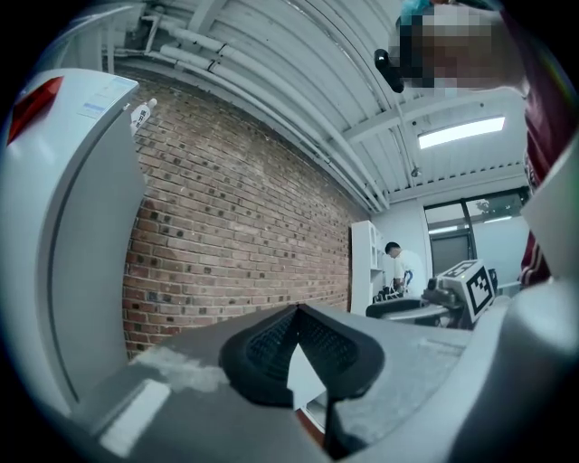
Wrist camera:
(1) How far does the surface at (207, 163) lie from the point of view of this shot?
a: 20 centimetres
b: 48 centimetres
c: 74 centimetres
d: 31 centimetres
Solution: c
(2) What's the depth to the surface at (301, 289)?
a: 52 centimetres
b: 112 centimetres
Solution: b
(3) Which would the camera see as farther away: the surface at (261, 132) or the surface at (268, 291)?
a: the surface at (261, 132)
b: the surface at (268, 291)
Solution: a
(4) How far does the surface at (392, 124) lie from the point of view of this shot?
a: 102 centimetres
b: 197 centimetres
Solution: a
